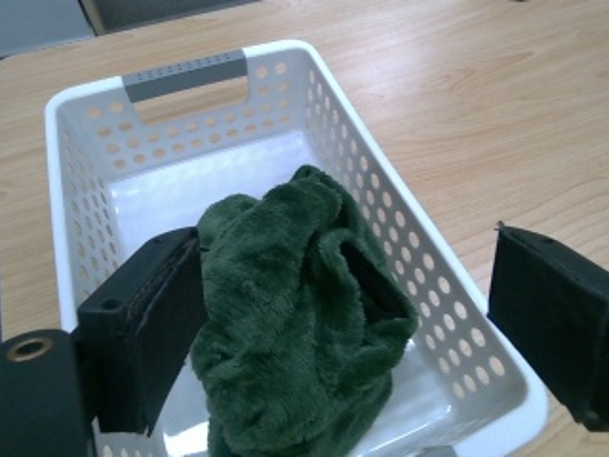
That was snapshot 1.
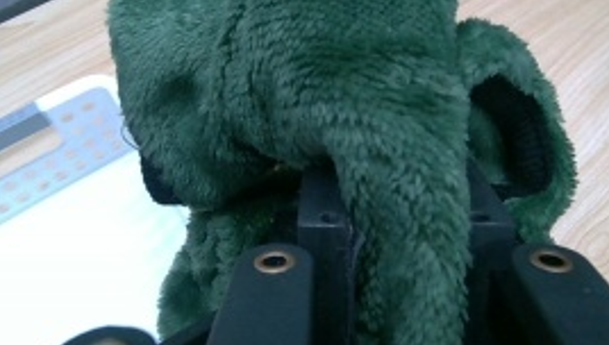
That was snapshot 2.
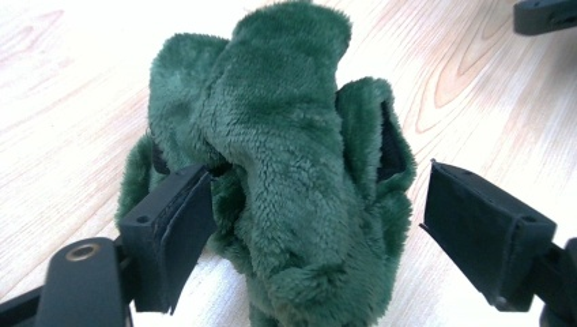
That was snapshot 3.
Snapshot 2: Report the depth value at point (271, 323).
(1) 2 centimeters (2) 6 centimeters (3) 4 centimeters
(2)
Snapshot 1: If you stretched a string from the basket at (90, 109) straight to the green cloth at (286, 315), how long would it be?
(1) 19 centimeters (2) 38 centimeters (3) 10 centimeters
(1)
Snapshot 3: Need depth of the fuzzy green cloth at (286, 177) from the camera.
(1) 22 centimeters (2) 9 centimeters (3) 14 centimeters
(2)
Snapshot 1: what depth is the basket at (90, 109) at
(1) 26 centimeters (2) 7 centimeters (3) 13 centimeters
(1)
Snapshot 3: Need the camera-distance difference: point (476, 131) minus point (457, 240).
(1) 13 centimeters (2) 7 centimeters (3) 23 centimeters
(1)
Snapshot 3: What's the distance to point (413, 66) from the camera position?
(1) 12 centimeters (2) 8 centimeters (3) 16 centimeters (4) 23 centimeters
(4)
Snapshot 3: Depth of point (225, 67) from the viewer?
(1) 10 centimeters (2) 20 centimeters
(1)
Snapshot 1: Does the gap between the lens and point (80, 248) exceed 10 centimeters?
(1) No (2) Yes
(2)
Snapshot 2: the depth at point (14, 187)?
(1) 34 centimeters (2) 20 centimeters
(1)
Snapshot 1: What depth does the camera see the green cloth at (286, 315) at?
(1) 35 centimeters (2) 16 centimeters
(2)
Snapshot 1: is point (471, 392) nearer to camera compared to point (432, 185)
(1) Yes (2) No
(1)
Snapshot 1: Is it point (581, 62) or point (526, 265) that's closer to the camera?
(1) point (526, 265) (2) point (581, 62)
(1)
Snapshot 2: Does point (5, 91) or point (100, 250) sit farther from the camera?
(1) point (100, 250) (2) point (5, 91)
(2)
